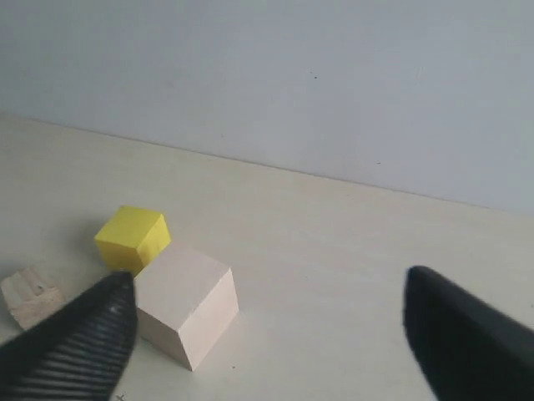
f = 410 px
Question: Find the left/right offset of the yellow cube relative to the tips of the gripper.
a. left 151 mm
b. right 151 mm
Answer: a

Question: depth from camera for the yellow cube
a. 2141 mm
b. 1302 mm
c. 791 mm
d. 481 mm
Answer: d

